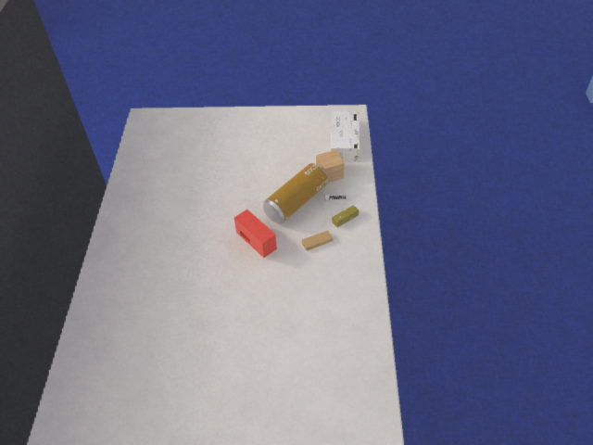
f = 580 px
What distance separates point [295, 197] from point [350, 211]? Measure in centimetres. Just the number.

11

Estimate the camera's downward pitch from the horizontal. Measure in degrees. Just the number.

49

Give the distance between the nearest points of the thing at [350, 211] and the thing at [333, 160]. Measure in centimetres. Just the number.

8

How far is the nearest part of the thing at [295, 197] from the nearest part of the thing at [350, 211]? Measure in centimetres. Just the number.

6

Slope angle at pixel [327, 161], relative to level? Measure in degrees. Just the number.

1

